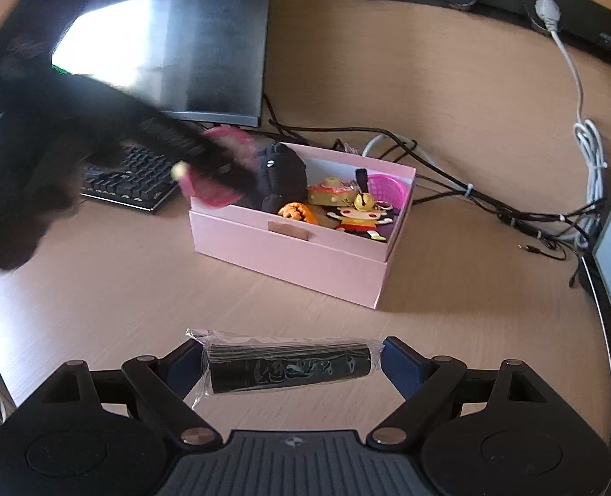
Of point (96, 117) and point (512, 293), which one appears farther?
point (512, 293)

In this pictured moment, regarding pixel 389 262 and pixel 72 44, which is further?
pixel 72 44

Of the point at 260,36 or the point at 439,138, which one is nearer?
the point at 260,36

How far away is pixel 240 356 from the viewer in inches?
4.38

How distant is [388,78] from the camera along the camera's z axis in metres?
0.45

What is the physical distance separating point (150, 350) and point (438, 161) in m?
0.46

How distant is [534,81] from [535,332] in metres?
0.34

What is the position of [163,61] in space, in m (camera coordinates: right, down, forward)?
(-0.246, -0.334, 0.468)

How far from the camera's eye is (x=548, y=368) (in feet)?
0.72

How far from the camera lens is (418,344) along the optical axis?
0.25m

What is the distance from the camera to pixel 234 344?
116 millimetres

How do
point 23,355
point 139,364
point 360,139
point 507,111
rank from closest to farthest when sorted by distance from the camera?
point 139,364
point 23,355
point 507,111
point 360,139

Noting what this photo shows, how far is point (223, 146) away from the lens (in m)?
0.15

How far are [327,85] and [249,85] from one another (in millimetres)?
145

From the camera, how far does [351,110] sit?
501mm

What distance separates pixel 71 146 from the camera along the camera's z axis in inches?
4.45

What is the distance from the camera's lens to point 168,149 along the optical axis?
5.24 inches

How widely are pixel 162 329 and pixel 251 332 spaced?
0.254ft

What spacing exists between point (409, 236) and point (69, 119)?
36.2 centimetres

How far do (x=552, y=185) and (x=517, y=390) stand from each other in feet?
1.50

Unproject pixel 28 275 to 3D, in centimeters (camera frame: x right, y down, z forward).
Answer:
(-34.1, 2.9, 29.1)

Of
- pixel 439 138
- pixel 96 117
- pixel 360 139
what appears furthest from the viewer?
pixel 360 139

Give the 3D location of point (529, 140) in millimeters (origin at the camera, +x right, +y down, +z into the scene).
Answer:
(327, -161, 374)
